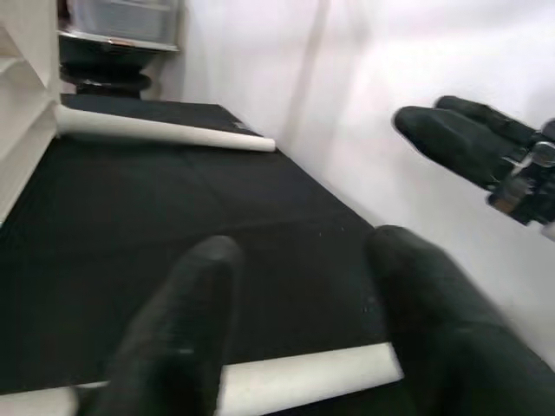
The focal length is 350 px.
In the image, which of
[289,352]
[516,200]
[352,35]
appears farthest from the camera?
[352,35]

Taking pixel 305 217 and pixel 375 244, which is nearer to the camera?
pixel 375 244

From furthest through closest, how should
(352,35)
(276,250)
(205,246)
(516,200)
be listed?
1. (352,35)
2. (276,250)
3. (516,200)
4. (205,246)

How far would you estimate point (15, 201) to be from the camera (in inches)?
16.26

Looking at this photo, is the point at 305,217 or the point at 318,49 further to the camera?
the point at 318,49

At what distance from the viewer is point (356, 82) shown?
636 millimetres

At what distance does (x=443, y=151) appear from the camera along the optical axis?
0.228 metres

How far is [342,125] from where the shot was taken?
2.203 ft

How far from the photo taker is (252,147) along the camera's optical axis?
29.37 inches

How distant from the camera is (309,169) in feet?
2.478

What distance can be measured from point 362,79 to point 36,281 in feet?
1.835

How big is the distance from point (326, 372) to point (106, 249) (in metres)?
0.264

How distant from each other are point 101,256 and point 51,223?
81 mm

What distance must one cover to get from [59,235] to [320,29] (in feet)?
1.926

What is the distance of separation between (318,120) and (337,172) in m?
0.118

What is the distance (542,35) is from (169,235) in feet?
1.604

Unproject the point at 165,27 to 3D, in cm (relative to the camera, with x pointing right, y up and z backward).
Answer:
(-38.4, 57.7, -113.0)

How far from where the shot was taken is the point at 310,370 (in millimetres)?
290

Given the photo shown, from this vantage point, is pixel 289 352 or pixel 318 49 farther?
pixel 318 49

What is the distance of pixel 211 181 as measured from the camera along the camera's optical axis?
576 mm

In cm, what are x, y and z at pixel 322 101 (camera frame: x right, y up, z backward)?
(7.7, 21.0, -71.0)

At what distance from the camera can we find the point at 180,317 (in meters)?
0.064

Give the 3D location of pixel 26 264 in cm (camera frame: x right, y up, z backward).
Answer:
(-25.2, -5.8, -34.1)
